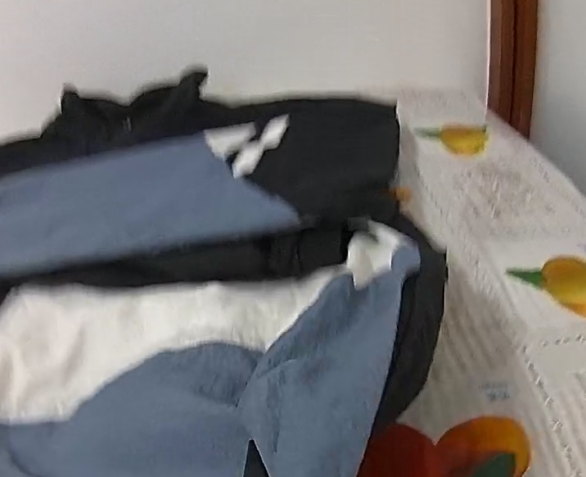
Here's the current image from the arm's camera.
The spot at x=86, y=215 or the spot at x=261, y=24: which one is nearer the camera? spot at x=86, y=215
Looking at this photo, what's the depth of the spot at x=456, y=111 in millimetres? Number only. 592
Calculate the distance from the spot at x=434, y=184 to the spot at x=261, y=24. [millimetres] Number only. 379
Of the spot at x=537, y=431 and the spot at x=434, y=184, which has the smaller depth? spot at x=537, y=431
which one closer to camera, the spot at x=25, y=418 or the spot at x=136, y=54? spot at x=25, y=418
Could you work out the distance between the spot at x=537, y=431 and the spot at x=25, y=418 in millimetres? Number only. 272
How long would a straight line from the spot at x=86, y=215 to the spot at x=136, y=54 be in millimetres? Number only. 380
